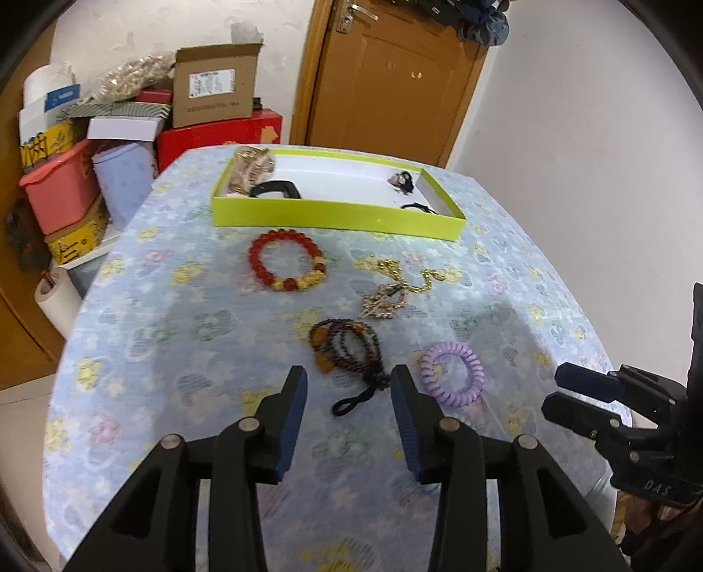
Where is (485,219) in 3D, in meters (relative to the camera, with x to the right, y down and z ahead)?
(0.223, -0.133, 0.382)

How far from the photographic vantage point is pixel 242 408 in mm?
140

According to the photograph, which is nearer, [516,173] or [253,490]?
[253,490]

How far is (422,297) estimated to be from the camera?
0.757 feet

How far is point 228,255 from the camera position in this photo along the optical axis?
0.218 metres

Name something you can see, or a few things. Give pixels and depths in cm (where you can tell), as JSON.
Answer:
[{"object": "lime-green tray", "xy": [338, 218], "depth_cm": 26.0}, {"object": "red bead bracelet", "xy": [254, 259]}, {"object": "pink bin", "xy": [57, 193]}, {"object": "dark beaded bracelet", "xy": [351, 352]}, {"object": "purple coil tie", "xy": [452, 398]}, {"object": "brooch", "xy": [386, 301], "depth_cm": 21.8}]

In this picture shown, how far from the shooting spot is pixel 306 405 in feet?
0.494

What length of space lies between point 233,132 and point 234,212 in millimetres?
636

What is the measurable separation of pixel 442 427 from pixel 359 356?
10.7cm

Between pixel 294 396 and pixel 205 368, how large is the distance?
0.089 m

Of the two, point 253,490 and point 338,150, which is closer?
point 253,490

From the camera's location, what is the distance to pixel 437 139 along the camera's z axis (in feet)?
3.894

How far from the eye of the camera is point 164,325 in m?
0.161

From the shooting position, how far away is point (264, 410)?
0.281 ft

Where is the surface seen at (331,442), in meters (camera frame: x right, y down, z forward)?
(-0.009, 0.080, 0.138)

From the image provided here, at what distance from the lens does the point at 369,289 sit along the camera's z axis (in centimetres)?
22.3

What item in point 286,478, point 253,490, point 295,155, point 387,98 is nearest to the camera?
point 253,490

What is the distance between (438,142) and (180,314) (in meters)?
1.477
